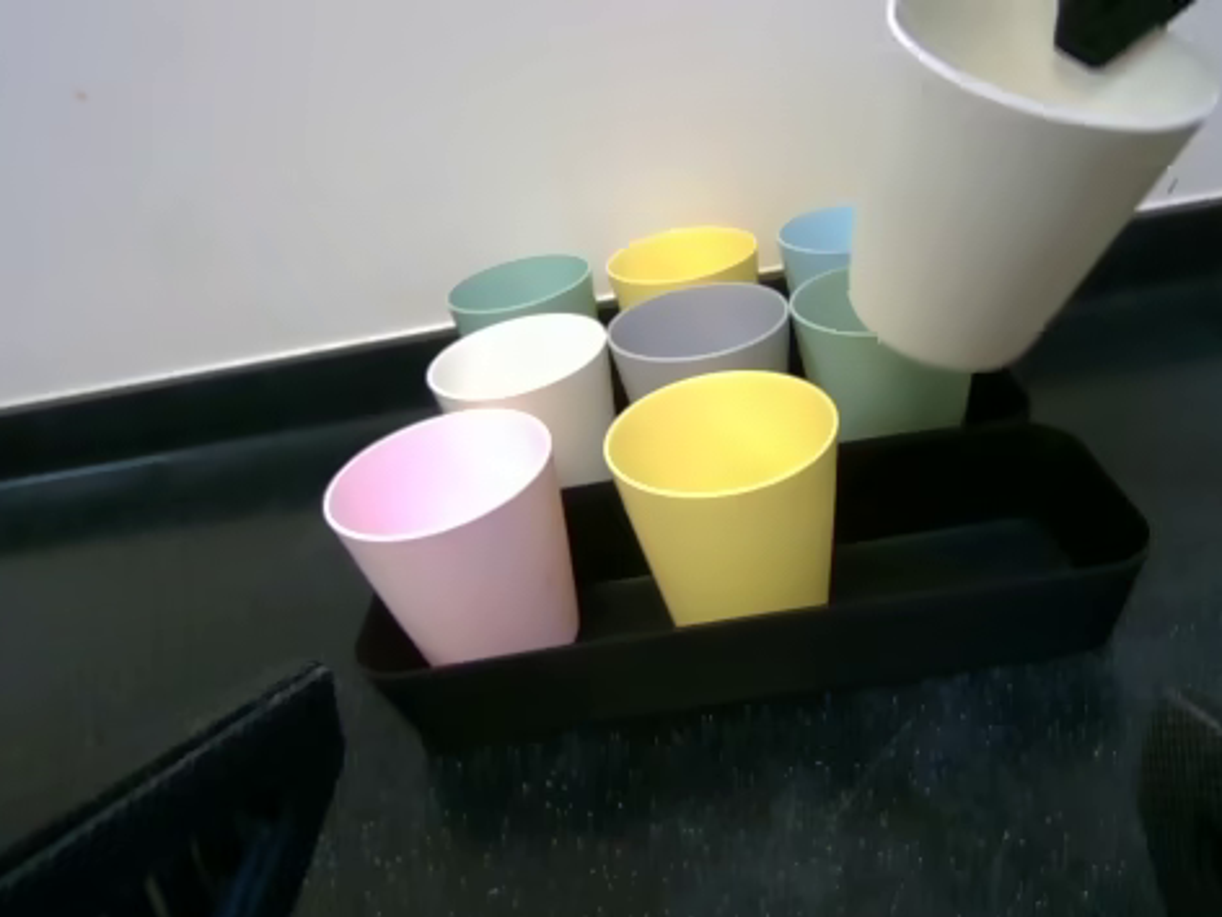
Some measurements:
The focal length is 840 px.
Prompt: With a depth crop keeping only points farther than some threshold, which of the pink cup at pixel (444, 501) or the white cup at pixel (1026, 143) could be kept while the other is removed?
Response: the pink cup

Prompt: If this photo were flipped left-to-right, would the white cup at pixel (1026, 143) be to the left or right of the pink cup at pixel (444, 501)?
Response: left

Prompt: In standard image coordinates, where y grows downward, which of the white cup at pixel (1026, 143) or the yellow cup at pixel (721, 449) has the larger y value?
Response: the yellow cup

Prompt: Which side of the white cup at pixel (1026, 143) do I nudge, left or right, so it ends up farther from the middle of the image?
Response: left

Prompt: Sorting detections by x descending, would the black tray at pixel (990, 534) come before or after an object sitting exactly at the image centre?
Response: before

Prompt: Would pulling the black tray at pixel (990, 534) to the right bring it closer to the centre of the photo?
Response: no

